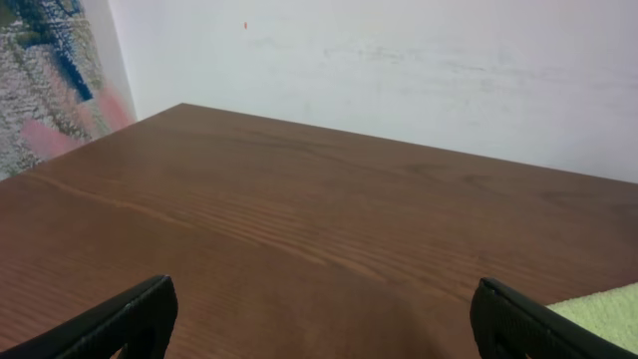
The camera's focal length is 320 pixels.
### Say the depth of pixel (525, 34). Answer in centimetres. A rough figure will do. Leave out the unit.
51

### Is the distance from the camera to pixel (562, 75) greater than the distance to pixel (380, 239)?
yes

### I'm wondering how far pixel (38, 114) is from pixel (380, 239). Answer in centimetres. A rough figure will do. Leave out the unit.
71

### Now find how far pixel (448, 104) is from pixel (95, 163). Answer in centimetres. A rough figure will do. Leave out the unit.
60

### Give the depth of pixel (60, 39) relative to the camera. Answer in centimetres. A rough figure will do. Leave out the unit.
64

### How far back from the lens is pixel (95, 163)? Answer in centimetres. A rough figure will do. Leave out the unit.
49

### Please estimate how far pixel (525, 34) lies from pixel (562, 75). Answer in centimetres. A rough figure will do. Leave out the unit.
9

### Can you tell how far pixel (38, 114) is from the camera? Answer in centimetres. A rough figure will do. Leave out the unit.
63

